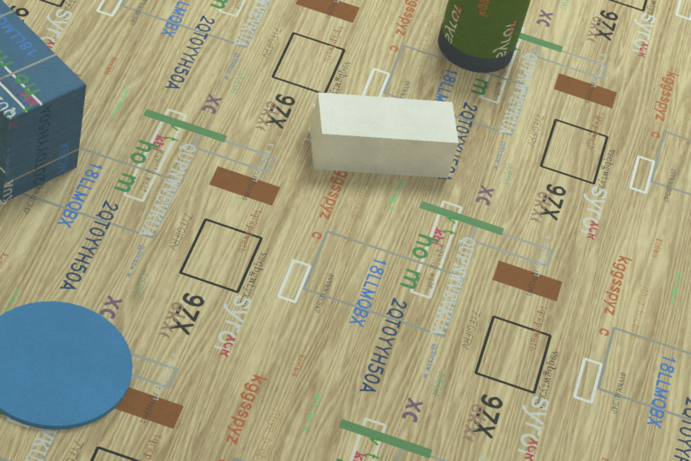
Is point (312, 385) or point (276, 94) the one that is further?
point (276, 94)

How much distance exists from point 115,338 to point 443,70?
364 millimetres

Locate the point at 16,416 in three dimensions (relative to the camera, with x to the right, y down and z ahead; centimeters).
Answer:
(-19.9, 11.2, 123.2)

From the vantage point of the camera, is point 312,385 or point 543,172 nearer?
point 312,385

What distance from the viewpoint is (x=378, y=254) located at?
1377mm

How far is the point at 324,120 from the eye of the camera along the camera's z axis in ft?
4.600

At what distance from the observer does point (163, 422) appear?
49.35 inches

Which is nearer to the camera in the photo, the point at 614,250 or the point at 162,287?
the point at 162,287

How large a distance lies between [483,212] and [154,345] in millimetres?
266

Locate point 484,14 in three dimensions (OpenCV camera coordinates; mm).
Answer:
(100, -156, 1474)

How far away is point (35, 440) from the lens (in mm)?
1228

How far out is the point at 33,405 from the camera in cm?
124.0

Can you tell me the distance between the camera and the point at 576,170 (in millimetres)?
1465

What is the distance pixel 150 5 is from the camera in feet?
4.927

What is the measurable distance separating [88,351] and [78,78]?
181 millimetres

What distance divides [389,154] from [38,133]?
0.809 feet

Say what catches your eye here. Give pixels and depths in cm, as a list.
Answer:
- coaster (60, 365): 126.3 cm

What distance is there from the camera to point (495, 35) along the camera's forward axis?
1.489 metres
